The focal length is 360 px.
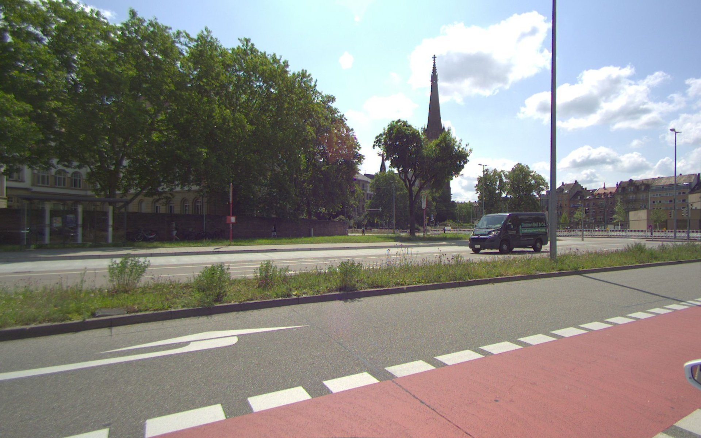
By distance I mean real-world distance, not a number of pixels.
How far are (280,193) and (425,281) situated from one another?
104 ft

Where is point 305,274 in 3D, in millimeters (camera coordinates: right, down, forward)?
(-1078, 1151, 8161)

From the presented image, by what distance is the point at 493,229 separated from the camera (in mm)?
19313

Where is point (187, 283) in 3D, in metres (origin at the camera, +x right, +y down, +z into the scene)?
(-3.32, 1.19, 7.19)

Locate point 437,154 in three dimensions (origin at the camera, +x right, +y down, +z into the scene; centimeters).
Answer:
(769, -588, 3272)

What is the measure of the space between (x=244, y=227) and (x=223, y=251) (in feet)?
65.9

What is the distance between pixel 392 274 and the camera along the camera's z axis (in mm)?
8281

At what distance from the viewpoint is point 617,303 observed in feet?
21.8

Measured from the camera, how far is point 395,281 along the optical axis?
7738mm

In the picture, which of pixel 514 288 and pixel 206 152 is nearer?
pixel 514 288

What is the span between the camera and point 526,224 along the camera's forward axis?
793 inches

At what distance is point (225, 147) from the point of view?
101ft

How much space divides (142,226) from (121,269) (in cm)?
2627

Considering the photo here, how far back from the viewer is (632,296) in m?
7.31

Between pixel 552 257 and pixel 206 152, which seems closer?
pixel 552 257

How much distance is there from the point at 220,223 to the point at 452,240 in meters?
22.2

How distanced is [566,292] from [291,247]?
49.6ft

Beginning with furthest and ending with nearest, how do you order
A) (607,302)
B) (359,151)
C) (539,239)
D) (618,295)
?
1. (359,151)
2. (539,239)
3. (618,295)
4. (607,302)

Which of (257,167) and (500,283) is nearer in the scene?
(500,283)

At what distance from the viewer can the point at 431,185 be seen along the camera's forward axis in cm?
3493

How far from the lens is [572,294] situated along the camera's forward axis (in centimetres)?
742

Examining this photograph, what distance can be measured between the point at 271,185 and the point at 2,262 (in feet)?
112

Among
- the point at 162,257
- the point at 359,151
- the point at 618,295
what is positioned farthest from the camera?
the point at 359,151
